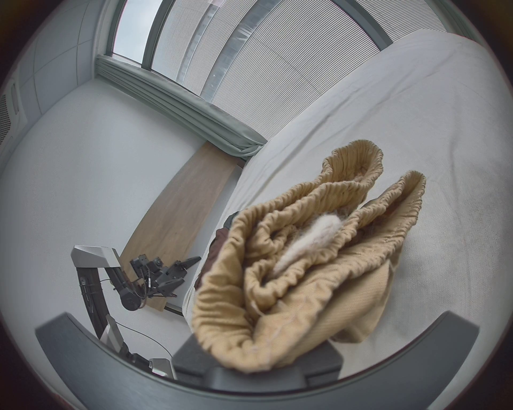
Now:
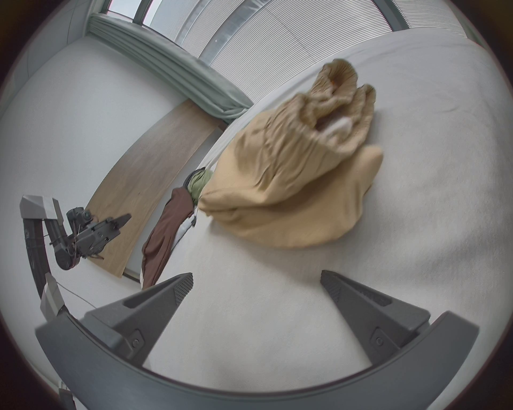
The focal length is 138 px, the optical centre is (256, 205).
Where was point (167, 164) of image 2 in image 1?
[198, 204]
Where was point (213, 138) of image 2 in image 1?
[235, 176]
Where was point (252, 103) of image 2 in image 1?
[265, 140]
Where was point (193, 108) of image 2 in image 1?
[213, 149]
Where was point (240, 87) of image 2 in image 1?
[252, 126]
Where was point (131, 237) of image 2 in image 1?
hidden
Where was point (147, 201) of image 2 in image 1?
[184, 240]
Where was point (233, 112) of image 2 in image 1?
[250, 150]
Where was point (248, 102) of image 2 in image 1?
[262, 139]
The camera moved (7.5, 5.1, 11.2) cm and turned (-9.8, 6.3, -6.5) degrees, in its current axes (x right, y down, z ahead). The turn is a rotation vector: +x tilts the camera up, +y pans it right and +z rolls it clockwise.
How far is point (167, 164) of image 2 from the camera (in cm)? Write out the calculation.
Same point in image 1: (198, 204)
Lens distortion: too large to triangulate
Estimated depth ≈ 84.5 cm
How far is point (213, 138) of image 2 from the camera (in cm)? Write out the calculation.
Same point in image 1: (235, 176)
Lens distortion: too large to triangulate
Estimated depth ≈ 109.9 cm
